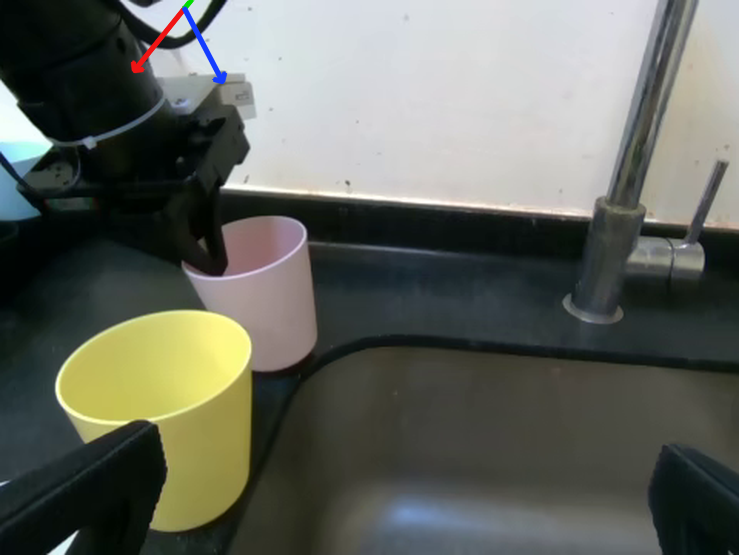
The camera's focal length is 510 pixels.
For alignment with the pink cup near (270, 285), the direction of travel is left.
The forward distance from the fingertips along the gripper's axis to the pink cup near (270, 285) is 18.7 centimetres.
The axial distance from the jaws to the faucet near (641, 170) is 28.8 centimetres.
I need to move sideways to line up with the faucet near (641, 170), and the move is 16.2 centimetres right.
